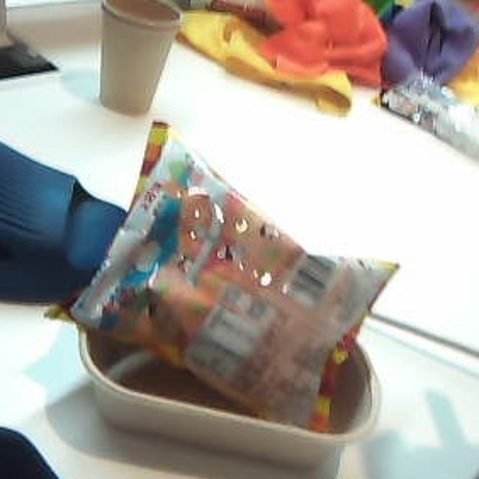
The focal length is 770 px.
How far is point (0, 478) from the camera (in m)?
0.380
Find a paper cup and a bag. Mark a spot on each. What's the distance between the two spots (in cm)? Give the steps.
Paper cup: pixel (136, 48), depth ≈ 73.1 cm
Bag: pixel (236, 293), depth ≈ 44.8 cm
Offset in the image plane ≈ 24.8 cm
Depth offset = 73.1 − 44.8 = 28.3 cm
Distance = √(offset in the image plane² + depth offset²) = √(24.8² + 28.3²) = 37.6 cm
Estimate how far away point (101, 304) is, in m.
0.446
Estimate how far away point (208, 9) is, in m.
0.974
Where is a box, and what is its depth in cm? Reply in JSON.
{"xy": [226, 428], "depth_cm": 44.3}
